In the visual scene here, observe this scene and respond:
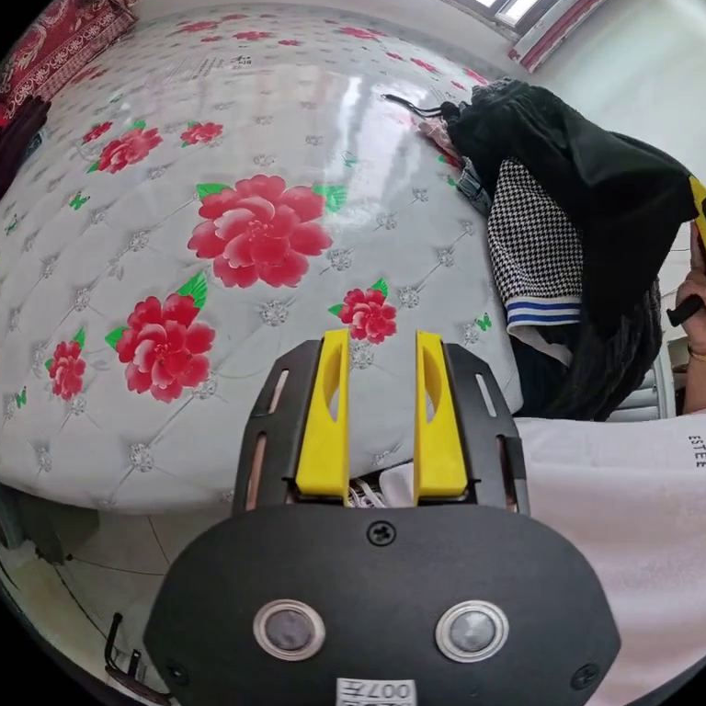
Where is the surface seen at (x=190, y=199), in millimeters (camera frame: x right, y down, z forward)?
(-248, -217, 300)

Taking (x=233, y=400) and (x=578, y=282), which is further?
(x=578, y=282)

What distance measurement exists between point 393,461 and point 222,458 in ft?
0.67

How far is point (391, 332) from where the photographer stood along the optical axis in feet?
1.11

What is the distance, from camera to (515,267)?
0.39 metres

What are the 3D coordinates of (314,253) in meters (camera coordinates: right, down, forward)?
(-0.054, -0.133, 0.333)

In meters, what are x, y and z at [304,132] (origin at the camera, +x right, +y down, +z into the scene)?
(-0.107, -0.411, 0.378)

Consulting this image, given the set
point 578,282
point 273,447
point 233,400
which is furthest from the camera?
point 578,282

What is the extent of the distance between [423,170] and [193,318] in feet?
1.63

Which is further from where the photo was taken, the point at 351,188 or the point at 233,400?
the point at 351,188

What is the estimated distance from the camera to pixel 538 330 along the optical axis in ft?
1.29

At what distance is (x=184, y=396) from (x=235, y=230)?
0.723ft

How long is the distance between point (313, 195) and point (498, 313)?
370mm

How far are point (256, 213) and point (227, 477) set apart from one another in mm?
338

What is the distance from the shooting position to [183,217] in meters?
0.29

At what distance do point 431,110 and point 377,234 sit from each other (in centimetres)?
55.4

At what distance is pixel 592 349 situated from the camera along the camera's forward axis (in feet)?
1.15

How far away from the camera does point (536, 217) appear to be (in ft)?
1.18

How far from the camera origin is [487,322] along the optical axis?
1.292 feet

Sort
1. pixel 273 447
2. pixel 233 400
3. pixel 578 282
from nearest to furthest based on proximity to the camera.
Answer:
1. pixel 273 447
2. pixel 233 400
3. pixel 578 282

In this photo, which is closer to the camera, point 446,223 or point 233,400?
point 233,400

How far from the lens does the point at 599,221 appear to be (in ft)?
0.89

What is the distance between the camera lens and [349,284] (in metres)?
0.34
